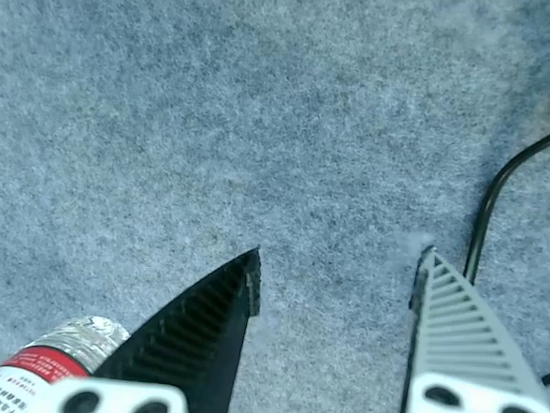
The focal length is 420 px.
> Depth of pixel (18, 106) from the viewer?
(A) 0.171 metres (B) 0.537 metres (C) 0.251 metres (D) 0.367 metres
(C) 0.251 metres
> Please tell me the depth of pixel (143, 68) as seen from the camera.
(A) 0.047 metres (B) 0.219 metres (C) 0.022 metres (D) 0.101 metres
(B) 0.219 metres
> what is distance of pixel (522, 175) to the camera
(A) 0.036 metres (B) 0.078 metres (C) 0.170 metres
(C) 0.170 metres
